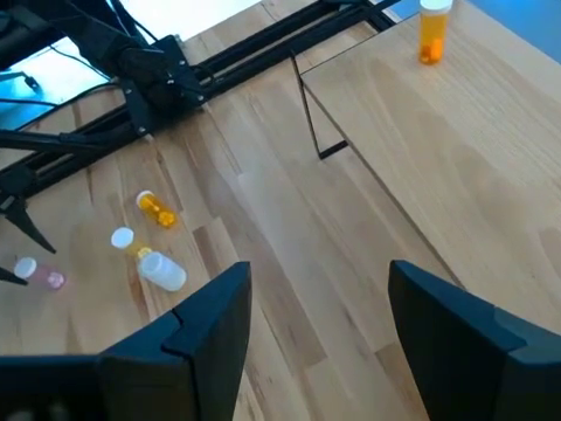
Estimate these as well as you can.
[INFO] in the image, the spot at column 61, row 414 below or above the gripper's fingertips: below
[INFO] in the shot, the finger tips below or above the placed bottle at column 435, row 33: below
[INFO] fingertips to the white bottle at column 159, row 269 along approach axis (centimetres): 29.2
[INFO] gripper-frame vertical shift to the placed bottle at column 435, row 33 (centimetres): up by 8.7
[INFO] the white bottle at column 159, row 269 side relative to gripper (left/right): left
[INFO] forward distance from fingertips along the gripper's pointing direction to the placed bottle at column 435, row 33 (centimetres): 28.8
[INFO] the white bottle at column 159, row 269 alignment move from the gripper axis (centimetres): left by 16.4, down by 16.4
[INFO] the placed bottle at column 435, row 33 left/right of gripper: right
